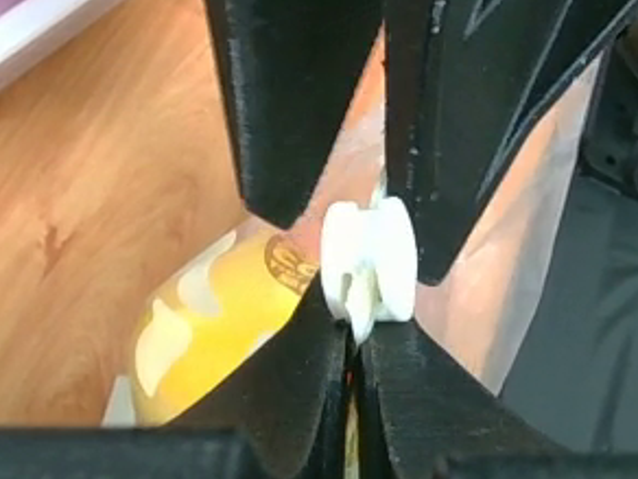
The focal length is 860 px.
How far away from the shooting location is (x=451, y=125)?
0.359 feet

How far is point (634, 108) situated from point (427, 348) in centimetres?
42.6

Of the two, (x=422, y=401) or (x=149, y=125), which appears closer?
(x=422, y=401)

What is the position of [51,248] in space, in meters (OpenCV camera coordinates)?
(-0.116, 0.003, 0.378)

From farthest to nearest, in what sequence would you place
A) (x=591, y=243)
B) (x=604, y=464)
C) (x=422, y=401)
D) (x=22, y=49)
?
1. (x=591, y=243)
2. (x=22, y=49)
3. (x=422, y=401)
4. (x=604, y=464)

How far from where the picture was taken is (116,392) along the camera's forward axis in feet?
1.16

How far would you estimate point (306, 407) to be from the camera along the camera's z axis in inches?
3.45

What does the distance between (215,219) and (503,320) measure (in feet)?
0.49

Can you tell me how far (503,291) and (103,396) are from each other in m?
0.20

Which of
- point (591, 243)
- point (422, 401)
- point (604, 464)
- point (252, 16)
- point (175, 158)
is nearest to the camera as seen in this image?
point (604, 464)

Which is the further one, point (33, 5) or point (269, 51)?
point (33, 5)

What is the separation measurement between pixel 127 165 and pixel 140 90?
0.04 metres

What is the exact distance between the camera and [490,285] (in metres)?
0.43

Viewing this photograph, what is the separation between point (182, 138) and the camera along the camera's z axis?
41.6 centimetres

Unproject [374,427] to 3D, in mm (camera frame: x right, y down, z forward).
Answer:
(5, 18, 82)

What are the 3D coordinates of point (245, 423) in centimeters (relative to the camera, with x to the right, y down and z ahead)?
(-0.7, 1.7, 8.4)

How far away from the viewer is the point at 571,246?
1.471ft

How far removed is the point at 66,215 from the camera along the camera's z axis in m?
0.39

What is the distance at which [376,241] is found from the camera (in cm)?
11.2

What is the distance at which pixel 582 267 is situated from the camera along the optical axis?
44.5 cm

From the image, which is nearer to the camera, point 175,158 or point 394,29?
point 394,29

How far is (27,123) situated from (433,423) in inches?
13.92

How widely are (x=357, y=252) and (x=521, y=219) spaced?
350 mm
